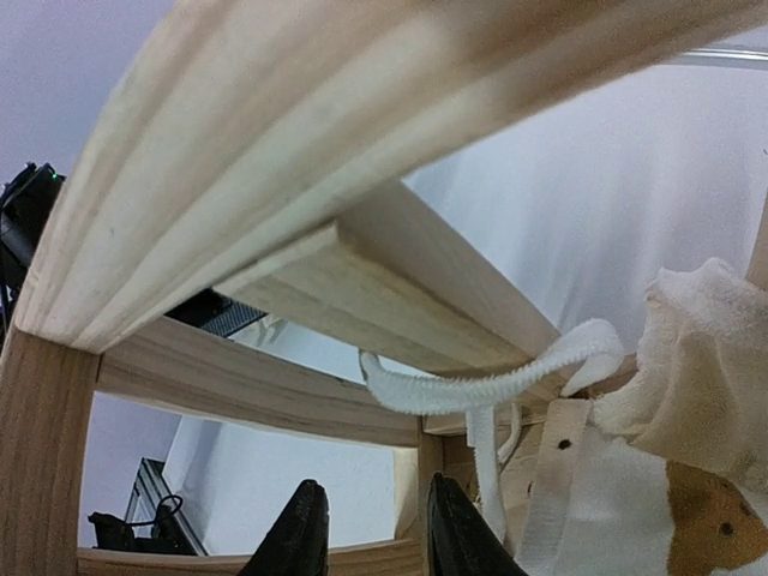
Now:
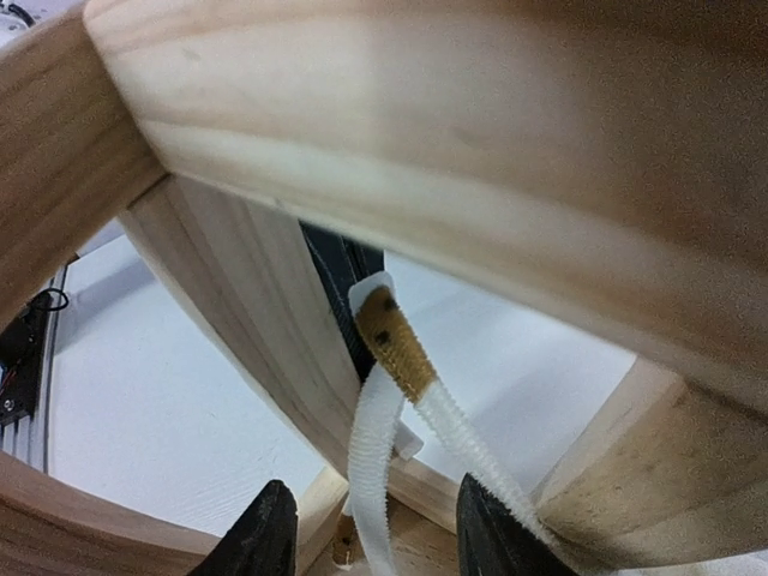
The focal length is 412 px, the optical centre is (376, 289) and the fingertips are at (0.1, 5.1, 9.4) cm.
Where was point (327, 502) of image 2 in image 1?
[411, 476]
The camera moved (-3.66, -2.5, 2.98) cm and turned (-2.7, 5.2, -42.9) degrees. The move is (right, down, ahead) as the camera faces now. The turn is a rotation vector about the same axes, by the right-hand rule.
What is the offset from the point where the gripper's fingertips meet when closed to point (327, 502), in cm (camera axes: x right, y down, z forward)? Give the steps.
Same point in image 1: (411, 476)
Lens distortion: too large to triangulate
Estimated depth ≈ 15.6 cm
Right of the camera ≈ -2.1 cm
Down from the camera ≈ 8.9 cm
From the fingertips = (right, down, depth) - fingertips = (-2.1, 8.9, 15.6) - (0.1, 5.1, 9.4) = (-2.2, 3.8, 6.2) cm
Is that point where the fingertips would close? no
